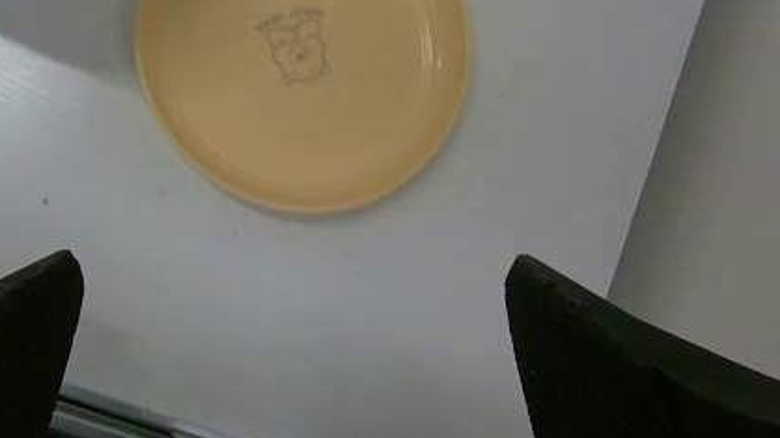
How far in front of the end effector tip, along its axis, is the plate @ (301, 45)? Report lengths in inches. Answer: 10.2 inches.
